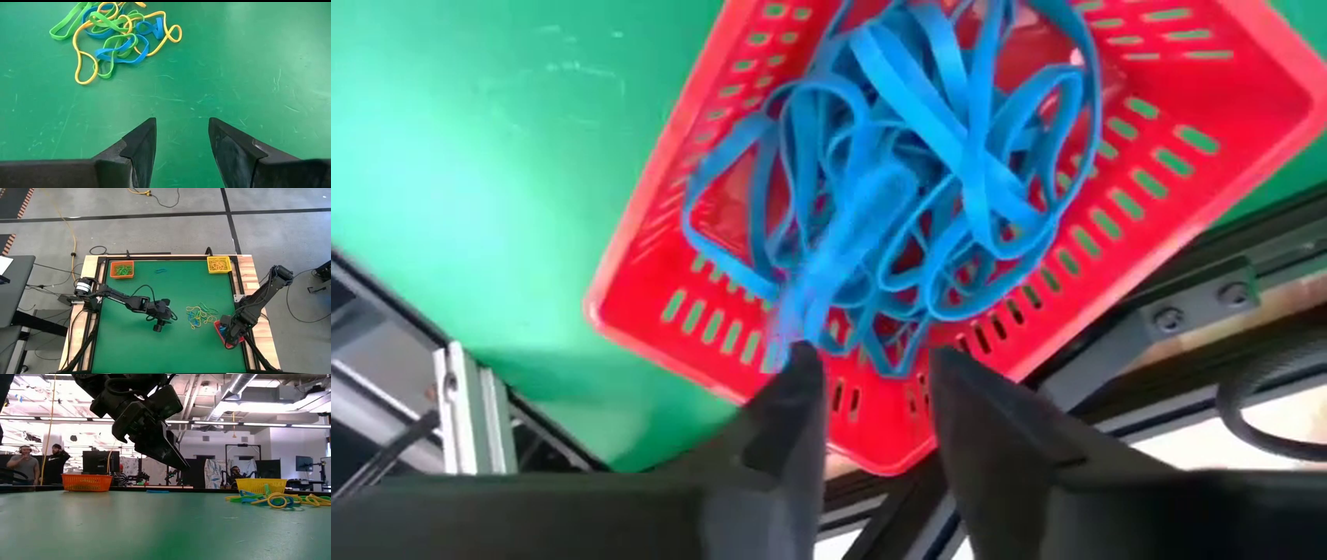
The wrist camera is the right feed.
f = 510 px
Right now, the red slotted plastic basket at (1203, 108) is 100 mm from the gripper tips.
